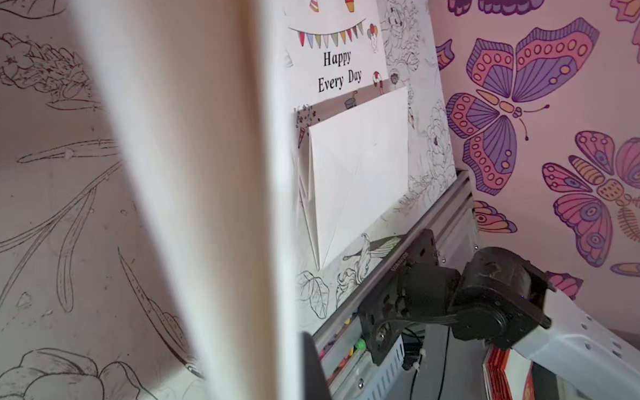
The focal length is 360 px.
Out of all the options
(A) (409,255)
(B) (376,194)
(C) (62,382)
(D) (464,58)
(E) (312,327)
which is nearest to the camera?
(C) (62,382)

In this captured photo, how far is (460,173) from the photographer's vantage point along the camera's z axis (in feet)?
2.255

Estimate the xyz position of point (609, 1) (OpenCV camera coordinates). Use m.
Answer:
(0.393, -0.254, 0.498)

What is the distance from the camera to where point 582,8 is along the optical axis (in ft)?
1.691

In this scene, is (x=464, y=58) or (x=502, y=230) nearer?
(x=464, y=58)

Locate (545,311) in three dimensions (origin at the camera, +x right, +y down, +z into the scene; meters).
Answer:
(0.216, 0.097, 0.389)

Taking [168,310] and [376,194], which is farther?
[376,194]

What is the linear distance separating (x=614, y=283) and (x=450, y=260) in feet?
0.849

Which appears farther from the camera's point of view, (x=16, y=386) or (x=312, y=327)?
(x=312, y=327)

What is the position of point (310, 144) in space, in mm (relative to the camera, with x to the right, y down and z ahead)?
(-11, -51, 345)

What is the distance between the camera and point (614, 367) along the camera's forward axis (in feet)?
1.236

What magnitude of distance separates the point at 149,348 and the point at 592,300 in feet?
2.315

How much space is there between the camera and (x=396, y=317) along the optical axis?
1.528ft

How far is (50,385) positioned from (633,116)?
0.702m

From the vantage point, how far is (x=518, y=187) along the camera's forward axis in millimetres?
662

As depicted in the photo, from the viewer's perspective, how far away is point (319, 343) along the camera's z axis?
373mm

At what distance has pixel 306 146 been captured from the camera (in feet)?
1.133

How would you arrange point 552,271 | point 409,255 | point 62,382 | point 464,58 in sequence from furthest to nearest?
1. point 552,271
2. point 464,58
3. point 409,255
4. point 62,382

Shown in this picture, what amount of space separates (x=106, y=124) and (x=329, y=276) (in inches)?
9.93

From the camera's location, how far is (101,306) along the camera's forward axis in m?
0.216

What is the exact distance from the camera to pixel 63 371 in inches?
8.02

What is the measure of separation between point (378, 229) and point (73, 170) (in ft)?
1.104

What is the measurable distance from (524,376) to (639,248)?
339mm
